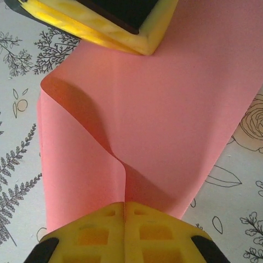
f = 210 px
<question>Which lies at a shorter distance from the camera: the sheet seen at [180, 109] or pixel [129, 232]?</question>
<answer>Pixel [129, 232], by the look of it.</answer>
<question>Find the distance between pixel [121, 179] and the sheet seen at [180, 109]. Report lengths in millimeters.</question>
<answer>I'd say 43 mm.</answer>
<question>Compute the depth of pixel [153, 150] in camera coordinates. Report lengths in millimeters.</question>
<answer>Close to 101 mm.</answer>
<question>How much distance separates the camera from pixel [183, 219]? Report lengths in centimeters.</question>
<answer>Close to 9.5 cm.</answer>
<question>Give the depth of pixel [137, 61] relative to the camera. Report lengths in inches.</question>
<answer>4.3 in from the camera.</answer>
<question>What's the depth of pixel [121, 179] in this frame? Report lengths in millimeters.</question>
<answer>101 mm or so.</answer>
